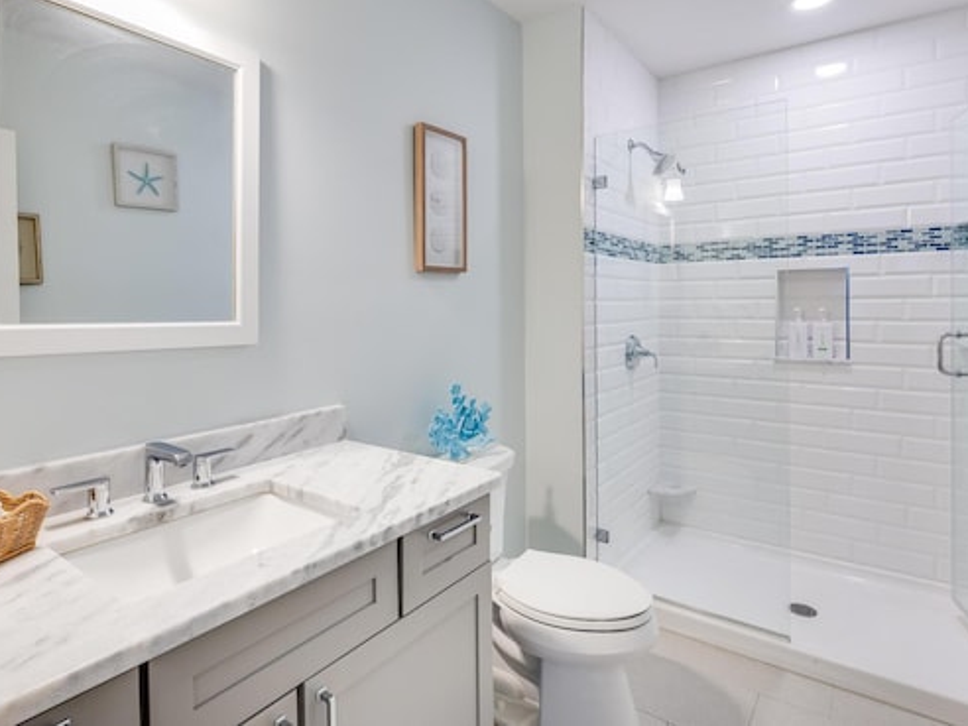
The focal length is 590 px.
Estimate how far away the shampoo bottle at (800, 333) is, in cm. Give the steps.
Edges: (798, 306), (798, 360)
Physical size ≈ 25.0 cm
Apparent size = 360 - 306 = 54 px
Depth = focal length * physical size / apparent size = 590 * 25.0 / 54 = 273.1 cm
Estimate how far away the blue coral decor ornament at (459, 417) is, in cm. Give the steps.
Edges: (459, 383), (459, 460)
Physical size ≈ 24.5 cm
Apparent size = 460 - 383 = 77 px
Depth = focal length * physical size / apparent size = 590 * 24.5 / 77 = 187.7 cm
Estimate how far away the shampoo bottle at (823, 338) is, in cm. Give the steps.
Edges: (822, 307), (823, 362)
Physical size ≈ 25.1 cm
Apparent size = sqrt((823 - 822)^2 + (362 - 307)^2) = 55 px
Depth = focal length * physical size / apparent size = 590 * 25.1 / 55 = 269.3 cm
